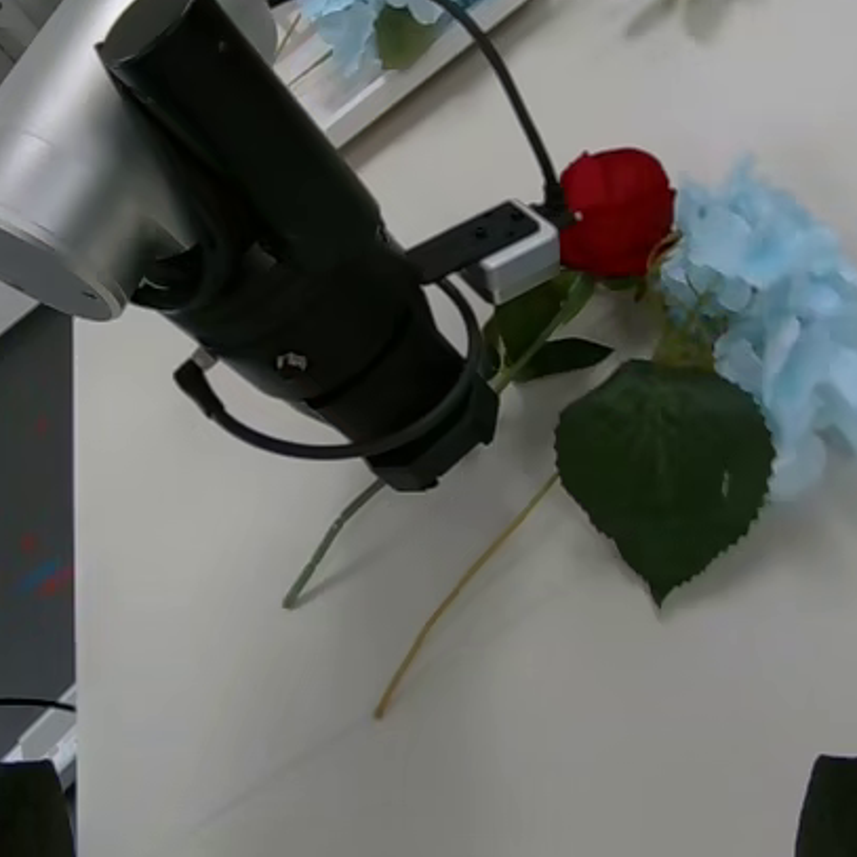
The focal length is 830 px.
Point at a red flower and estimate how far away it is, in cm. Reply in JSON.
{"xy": [613, 207], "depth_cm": 38.6}
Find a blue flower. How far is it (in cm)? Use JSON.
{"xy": [775, 302], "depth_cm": 32.8}
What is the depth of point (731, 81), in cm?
50.8
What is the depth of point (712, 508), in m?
0.334
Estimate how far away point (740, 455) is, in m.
0.326
